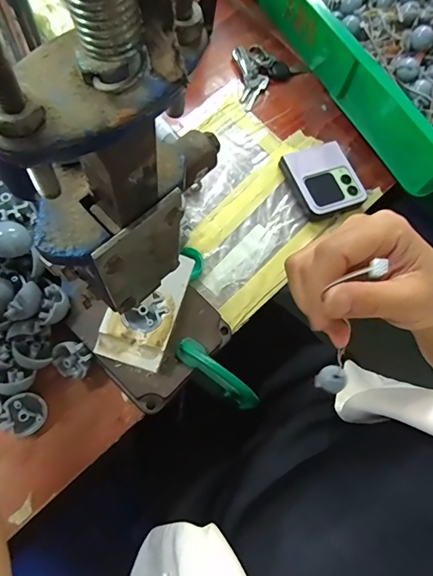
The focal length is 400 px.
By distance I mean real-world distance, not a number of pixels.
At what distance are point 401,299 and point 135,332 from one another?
0.216 m

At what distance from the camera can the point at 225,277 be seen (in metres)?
0.427

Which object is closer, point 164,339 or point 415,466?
point 415,466

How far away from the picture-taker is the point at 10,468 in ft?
1.125

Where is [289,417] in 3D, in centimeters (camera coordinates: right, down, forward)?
(8.3, 14.7, 44.7)

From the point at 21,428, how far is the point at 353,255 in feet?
1.015

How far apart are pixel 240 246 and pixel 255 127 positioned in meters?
0.169

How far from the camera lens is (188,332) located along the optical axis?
369 mm

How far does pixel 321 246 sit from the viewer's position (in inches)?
8.36

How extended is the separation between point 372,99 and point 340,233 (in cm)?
33.3

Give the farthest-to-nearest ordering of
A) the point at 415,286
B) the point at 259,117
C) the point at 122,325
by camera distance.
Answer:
the point at 259,117, the point at 122,325, the point at 415,286

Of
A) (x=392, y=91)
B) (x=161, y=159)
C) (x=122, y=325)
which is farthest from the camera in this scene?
(x=392, y=91)

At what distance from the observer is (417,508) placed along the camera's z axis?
0.708ft

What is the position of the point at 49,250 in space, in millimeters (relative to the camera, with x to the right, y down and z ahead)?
(-71, -16, 168)

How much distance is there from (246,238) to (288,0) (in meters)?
0.343

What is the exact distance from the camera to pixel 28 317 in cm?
34.8

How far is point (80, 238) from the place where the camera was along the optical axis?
0.172 m

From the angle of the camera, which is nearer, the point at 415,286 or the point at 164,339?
the point at 415,286

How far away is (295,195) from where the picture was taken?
1.528ft

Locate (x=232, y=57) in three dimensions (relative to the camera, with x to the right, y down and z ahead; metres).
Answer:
(0.021, -0.310, 0.531)

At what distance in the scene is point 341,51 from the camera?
472mm

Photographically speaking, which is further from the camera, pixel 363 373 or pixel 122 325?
pixel 363 373

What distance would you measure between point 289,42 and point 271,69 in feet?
0.237
